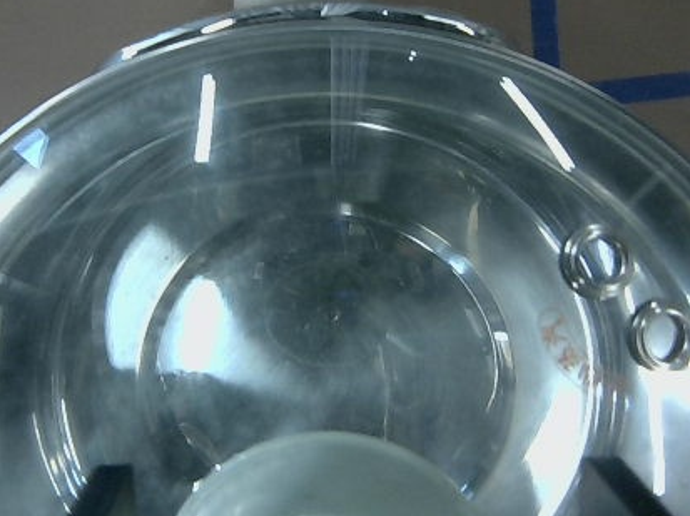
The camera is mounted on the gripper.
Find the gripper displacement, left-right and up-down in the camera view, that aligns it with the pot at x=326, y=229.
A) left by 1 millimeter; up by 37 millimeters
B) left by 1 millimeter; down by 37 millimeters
A
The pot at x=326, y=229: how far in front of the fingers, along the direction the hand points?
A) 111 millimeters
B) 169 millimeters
A
